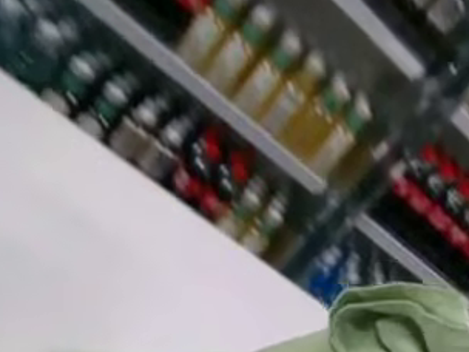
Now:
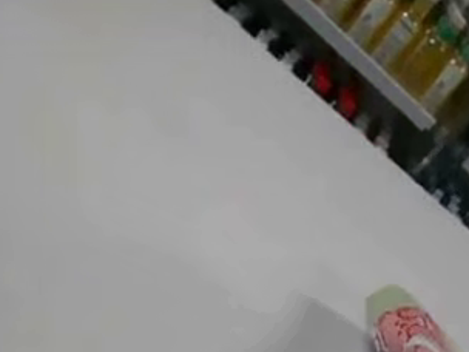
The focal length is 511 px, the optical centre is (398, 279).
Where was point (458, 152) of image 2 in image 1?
[351, 213]
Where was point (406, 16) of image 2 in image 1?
[291, 89]
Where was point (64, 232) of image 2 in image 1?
out of view
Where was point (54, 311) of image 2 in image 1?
out of view
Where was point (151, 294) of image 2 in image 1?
out of view
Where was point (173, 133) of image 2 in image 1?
out of view
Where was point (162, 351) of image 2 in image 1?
out of view
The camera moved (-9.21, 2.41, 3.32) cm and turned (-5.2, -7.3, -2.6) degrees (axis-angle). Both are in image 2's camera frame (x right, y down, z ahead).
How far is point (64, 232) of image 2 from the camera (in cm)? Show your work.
Same point in image 1: out of view, so can't triangulate
Depth by eye: about 18.8 cm
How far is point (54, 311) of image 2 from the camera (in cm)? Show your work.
Same point in image 1: out of view, so can't triangulate
Depth by eye: about 16.6 cm
